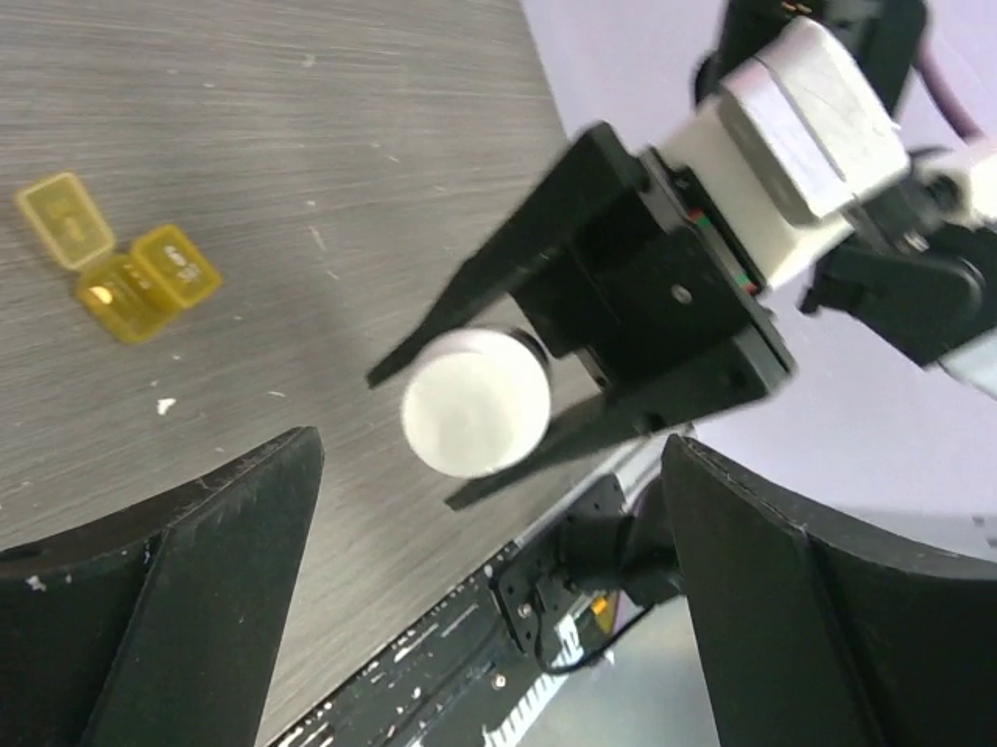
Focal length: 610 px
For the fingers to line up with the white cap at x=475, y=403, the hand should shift 0.5cm to the left.
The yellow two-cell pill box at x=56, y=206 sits 25.5cm from the gripper's fingertips.
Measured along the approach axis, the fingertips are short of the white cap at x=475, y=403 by 2.9cm.
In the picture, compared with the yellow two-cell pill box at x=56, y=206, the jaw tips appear lower.
